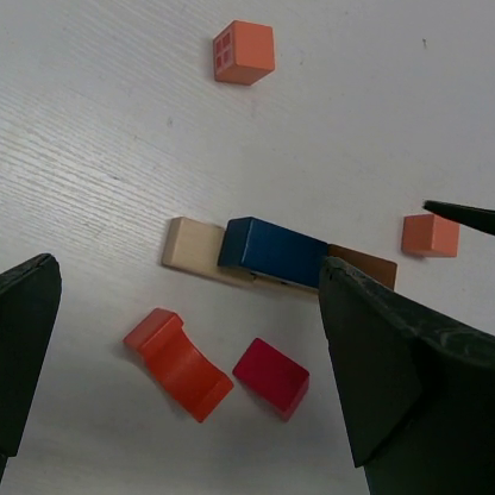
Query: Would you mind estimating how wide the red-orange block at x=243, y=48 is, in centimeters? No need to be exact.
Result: 4 centimeters wide.
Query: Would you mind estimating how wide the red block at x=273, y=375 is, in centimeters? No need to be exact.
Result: 3 centimeters wide.
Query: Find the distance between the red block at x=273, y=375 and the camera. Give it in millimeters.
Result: Approximately 299 millimeters.
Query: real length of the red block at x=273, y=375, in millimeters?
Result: 45 millimeters end to end.
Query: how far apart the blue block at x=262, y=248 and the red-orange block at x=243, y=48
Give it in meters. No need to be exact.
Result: About 0.13 meters, straight-line.
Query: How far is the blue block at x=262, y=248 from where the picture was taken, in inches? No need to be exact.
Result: It's roughly 11 inches from the lens.
